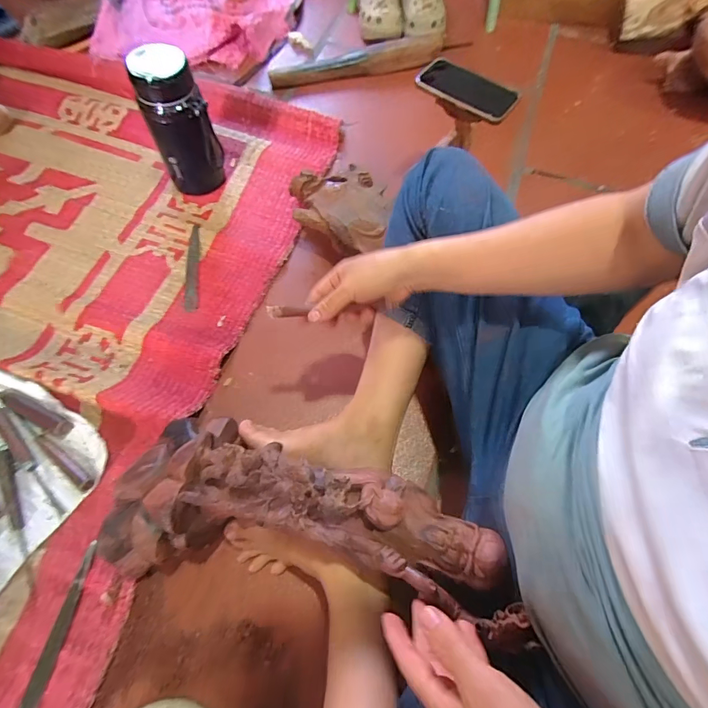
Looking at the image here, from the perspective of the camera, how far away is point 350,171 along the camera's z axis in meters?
0.683

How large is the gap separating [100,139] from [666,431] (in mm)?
985

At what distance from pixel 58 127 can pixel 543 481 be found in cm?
103.6

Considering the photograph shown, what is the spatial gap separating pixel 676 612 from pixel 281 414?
475 millimetres

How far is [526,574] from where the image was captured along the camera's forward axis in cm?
28.2

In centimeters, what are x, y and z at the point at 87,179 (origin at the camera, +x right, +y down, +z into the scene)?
(-49.3, -32.2, 74.8)

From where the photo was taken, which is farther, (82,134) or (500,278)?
(82,134)

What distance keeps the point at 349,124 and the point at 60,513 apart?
0.842 metres

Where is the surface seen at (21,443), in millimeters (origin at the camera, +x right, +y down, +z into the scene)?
(-446, 120, 544)

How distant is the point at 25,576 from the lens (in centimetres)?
48.5

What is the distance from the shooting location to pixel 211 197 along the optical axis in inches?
29.22

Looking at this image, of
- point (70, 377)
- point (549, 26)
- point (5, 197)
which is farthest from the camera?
point (549, 26)

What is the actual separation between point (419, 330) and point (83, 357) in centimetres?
50.2

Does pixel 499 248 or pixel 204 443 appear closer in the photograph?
pixel 499 248

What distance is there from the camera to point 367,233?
24.42 inches

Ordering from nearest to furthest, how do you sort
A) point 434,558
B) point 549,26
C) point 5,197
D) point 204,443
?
point 434,558 < point 204,443 < point 5,197 < point 549,26

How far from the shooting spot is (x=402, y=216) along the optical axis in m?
0.488

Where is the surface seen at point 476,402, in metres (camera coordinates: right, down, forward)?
(0.129, 0.052, 0.428)

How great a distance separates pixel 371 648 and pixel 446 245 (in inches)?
15.26

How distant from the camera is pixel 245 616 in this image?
0.480 metres

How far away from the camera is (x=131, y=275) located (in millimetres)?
669

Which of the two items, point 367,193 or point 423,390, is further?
point 367,193

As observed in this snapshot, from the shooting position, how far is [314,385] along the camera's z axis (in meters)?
0.624
